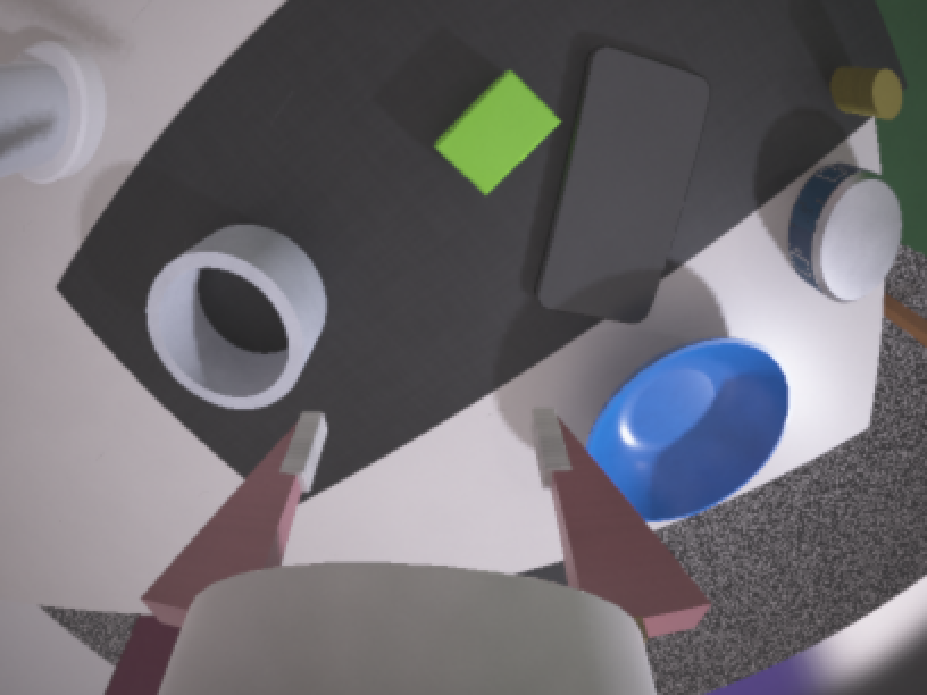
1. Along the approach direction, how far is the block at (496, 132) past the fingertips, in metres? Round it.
Approx. 0.11m.
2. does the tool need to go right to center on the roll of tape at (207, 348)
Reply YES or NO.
NO.
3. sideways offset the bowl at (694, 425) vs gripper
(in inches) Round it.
7in right.
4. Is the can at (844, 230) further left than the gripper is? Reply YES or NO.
NO.
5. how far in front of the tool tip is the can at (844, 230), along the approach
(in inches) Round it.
Approx. 4in.
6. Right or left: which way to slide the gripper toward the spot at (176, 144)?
Left.
